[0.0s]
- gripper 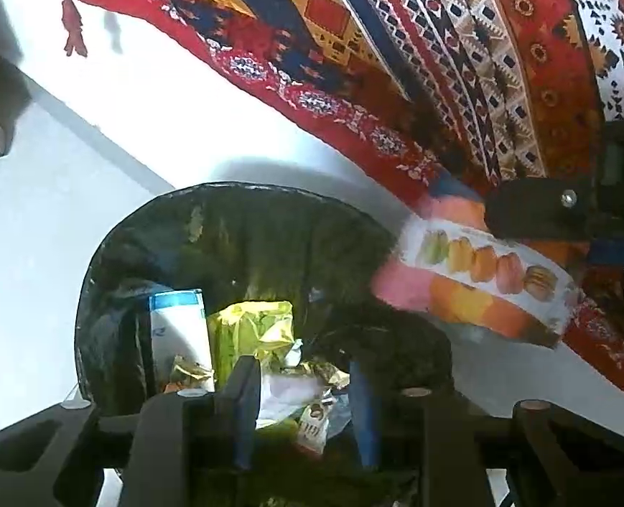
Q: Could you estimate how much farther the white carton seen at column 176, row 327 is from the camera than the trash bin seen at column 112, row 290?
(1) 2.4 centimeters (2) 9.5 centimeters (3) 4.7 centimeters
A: (2) 9.5 centimeters
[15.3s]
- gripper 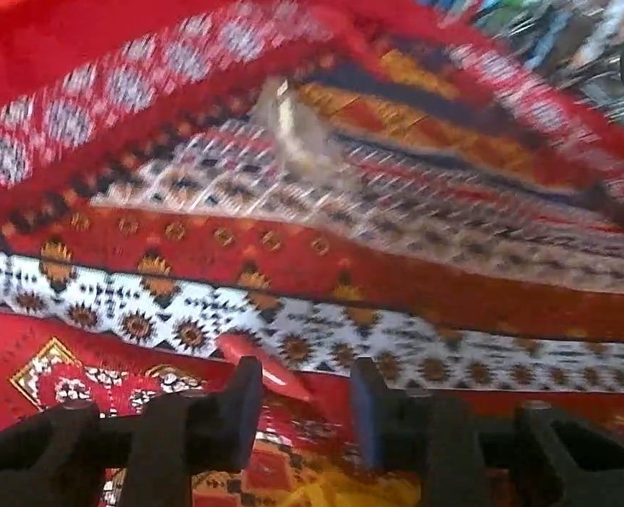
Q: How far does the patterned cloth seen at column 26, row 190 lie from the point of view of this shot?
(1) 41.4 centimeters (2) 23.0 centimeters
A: (2) 23.0 centimeters
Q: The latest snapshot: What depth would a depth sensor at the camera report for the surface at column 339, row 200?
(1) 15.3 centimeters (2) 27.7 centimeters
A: (2) 27.7 centimeters
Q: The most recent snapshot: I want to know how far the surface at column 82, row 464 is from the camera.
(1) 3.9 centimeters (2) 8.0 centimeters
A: (2) 8.0 centimeters
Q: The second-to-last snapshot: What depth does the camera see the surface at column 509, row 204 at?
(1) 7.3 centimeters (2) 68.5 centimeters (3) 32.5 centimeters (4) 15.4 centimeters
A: (4) 15.4 centimeters
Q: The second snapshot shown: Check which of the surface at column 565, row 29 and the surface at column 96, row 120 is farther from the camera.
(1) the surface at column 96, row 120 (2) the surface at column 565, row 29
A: (2) the surface at column 565, row 29
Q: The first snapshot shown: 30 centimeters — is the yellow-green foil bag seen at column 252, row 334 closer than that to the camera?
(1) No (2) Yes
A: (1) No
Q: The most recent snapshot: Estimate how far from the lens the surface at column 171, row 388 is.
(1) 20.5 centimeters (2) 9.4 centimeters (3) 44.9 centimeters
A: (1) 20.5 centimeters
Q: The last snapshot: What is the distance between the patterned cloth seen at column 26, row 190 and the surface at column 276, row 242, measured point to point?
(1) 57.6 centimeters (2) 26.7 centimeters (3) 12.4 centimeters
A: (3) 12.4 centimeters
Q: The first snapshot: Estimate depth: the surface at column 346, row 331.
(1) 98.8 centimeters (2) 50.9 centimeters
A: (2) 50.9 centimeters
